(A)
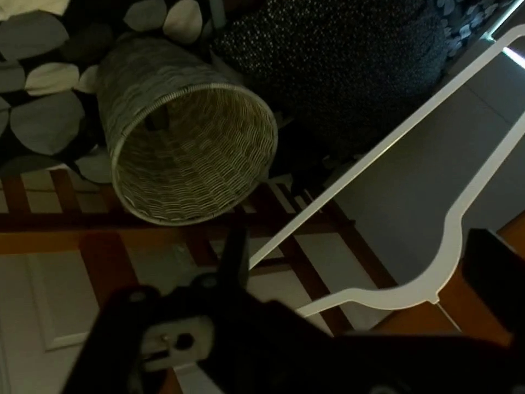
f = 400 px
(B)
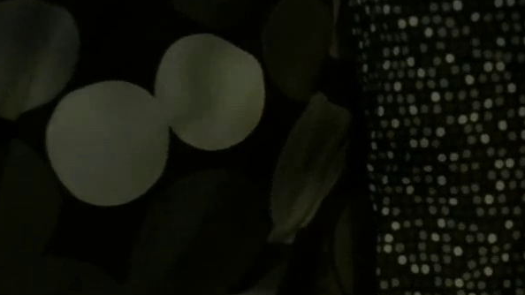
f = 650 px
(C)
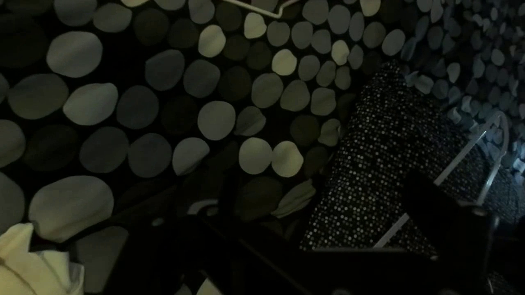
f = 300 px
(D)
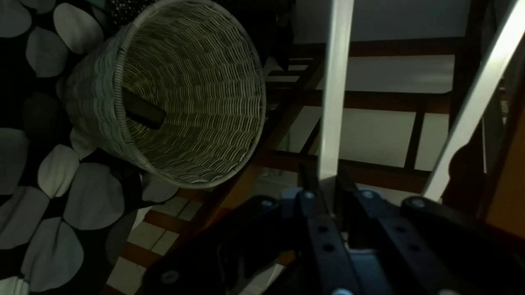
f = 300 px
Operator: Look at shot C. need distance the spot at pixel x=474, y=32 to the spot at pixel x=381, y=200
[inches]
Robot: Looks like 19.9 inches.
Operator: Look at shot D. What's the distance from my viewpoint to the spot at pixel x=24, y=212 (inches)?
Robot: About 18.7 inches.
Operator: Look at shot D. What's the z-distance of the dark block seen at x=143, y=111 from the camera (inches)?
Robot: Around 23.6 inches.
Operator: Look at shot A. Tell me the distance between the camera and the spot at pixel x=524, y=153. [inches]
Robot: I'd estimate 49.1 inches.
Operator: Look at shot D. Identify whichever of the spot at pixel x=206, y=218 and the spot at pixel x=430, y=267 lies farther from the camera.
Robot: The spot at pixel x=206, y=218 is farther.
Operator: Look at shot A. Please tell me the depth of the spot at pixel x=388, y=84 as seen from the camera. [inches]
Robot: Around 37.8 inches.
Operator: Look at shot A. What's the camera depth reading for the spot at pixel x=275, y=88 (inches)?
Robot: Approximately 33.3 inches.
